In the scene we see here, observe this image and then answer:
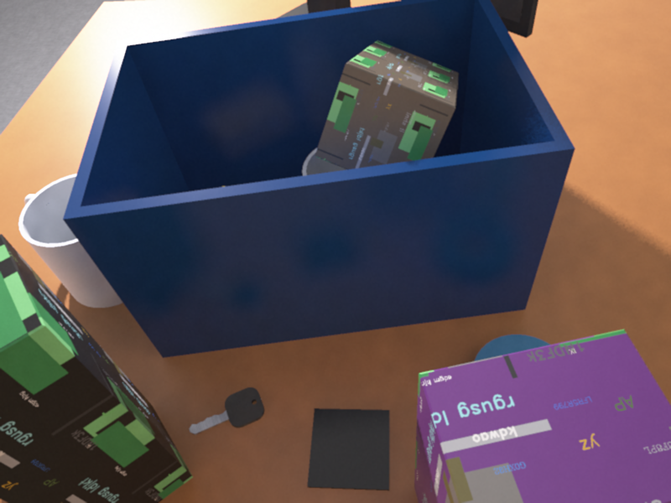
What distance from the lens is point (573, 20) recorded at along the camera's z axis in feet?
2.320

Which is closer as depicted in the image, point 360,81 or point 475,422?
point 475,422

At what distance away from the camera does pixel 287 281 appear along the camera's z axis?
0.386m

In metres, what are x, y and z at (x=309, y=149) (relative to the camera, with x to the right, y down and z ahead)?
(-0.026, -0.101, 0.541)

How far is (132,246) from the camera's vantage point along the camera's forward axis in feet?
1.124

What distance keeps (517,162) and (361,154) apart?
3.99 inches

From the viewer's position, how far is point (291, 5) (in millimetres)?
808

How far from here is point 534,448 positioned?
21.2 cm

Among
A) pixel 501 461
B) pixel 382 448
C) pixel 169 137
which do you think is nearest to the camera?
pixel 501 461

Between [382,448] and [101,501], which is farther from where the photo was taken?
[382,448]

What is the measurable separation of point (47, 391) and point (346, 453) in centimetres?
20.9

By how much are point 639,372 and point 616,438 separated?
1.27 inches

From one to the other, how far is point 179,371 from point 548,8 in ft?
2.156

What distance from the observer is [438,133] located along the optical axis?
1.146 feet

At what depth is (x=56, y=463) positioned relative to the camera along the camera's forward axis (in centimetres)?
28.5

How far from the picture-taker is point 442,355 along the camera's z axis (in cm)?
42.6

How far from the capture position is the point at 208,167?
546 millimetres

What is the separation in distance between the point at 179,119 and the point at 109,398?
0.296 m

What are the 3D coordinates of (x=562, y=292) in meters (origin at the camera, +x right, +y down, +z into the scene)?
(0.188, 0.034, 0.452)

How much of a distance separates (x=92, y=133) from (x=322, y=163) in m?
0.177

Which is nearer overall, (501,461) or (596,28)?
(501,461)

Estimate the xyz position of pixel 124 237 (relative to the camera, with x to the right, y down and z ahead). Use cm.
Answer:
(-13.0, -0.9, 33.6)

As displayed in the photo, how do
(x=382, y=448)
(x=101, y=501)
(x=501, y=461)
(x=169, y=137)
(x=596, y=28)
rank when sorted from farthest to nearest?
(x=596, y=28) → (x=169, y=137) → (x=382, y=448) → (x=101, y=501) → (x=501, y=461)
